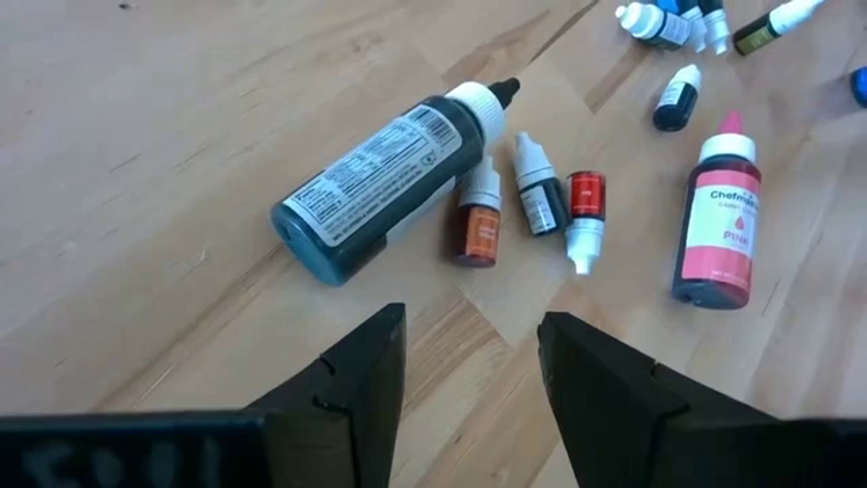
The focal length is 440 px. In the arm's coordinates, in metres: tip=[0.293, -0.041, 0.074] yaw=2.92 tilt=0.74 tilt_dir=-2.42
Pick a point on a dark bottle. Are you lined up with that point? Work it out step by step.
Dark bottle: at (339, 218)
Spot straight below the gripper: (368, 337)
Offset right in the image: about -0.024 m
Offset up in the image: about 0.037 m
Image right, in the arm's axes = (cos(yaw), sin(yaw)) = (cos(2.92), sin(2.92)) = (-0.976, 0.220)
Image up, in the arm's axes = (-sin(yaw), cos(yaw)) = (-0.220, -0.976)
Move = offset right * image right + offset up * image up = -0.024 * (-0.976, 0.220) + 0.037 * (-0.220, -0.976) = (0.015, -0.041) m
New position = tip + move = (0.293, -0.041) + (0.015, -0.041) = (0.308, -0.082) m
Distance to move = sqrt(0.015^2 + (-0.041)^2) = 0.044 m
Lined up (within 0.02 m)? 0.044 >= 0.02, so no
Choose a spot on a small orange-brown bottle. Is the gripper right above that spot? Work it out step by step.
Small orange-brown bottle: at (477, 237)
Spot straight below the gripper: (368, 337)
Offset right in the image: about 0.040 m
Offset up in the image: about 0.042 m
Image right, in the arm's axes = (cos(yaw), sin(yaw)) = (cos(2.92), sin(2.92)) = (-0.976, 0.220)
Image up, in the arm's axes = (-sin(yaw), cos(yaw)) = (-0.220, -0.976)
Move = offset right * image right + offset up * image up = 0.040 * (-0.976, 0.220) + 0.042 * (-0.220, -0.976) = (-0.048, -0.032) m
New position = tip + move = (0.293, -0.041) + (-0.048, -0.032) = (0.245, -0.073) m
Distance to move = sqrt((-0.048)^2 + (-0.032)^2) = 0.058 m
Lined up (within 0.02 m)? 0.058 >= 0.02, so no
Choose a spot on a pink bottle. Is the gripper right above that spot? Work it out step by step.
Pink bottle: at (721, 212)
Spot straight below the gripper: (368, 337)
Offset right in the image: about 0.180 m
Offset up in the image: about 0.067 m
Image right, in the arm's axes = (cos(yaw), sin(yaw)) = (cos(2.92), sin(2.92)) = (-0.976, 0.220)
Image up, in the arm's axes = (-sin(yaw), cos(yaw)) = (-0.220, -0.976)
Move = offset right * image right + offset up * image up = 0.180 * (-0.976, 0.220) + 0.067 * (-0.220, -0.976) = (-0.190, -0.026) m
New position = tip + move = (0.293, -0.041) + (-0.190, -0.026) = (0.103, -0.067) m
Distance to move = sqrt((-0.190)^2 + (-0.026)^2) = 0.192 m
Lined up (within 0.02 m)? 0.192 >= 0.02, so no
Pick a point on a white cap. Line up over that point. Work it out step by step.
White cap: at (470, 92)
Spot straight below the gripper: (368, 337)
Offset right in the image: about 0.028 m
Offset up in the image: about 0.099 m
Image right, in the arm's axes = (cos(yaw), sin(yaw)) = (cos(2.92), sin(2.92)) = (-0.976, 0.220)
Image up, in the arm's axes = (-sin(yaw), cos(yaw)) = (-0.220, -0.976)
Move = offset right * image right + offset up * image up = 0.028 * (-0.976, 0.220) + 0.099 * (-0.220, -0.976) = (-0.049, -0.090) m
New position = tip + move = (0.293, -0.041) + (-0.049, -0.090) = (0.244, -0.131) m
Distance to move = sqrt((-0.049)^2 + (-0.090)^2) = 0.102 m
Lined up before moving (within 0.02 m)? 0.102 >= 0.02, so no
